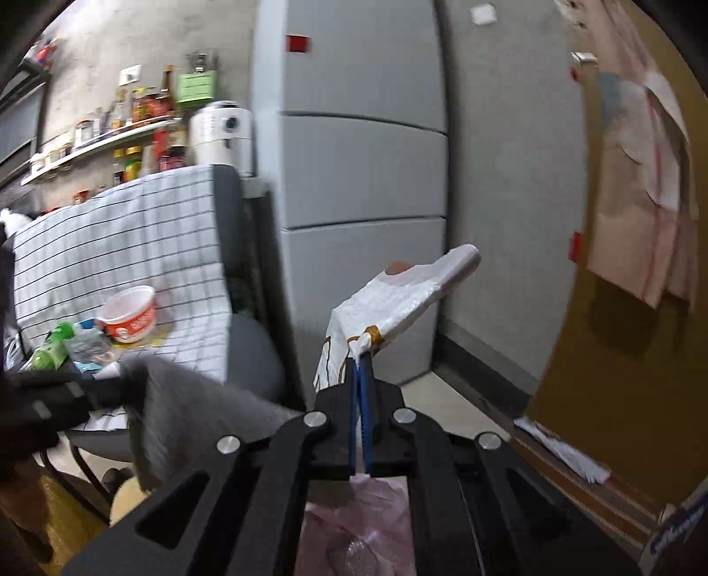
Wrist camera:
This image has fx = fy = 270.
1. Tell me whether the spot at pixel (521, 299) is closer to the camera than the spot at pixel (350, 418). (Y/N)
N
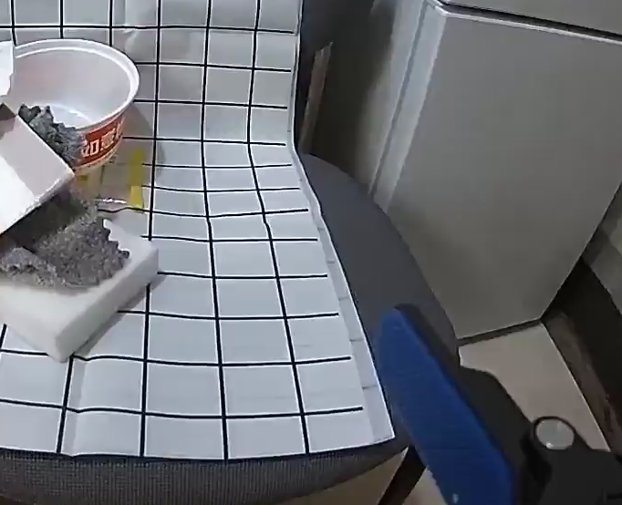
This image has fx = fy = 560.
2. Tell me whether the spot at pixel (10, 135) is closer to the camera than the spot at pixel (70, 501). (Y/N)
N
